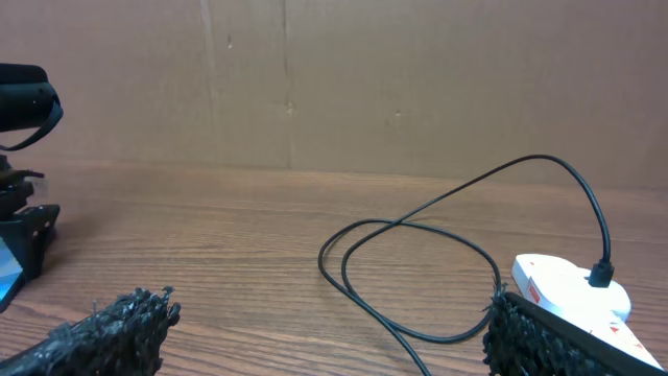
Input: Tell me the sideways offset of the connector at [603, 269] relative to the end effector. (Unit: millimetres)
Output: 230 millimetres to the right
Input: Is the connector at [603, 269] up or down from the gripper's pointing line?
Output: down
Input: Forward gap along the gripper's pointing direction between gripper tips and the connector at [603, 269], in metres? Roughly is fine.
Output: 0.16 metres
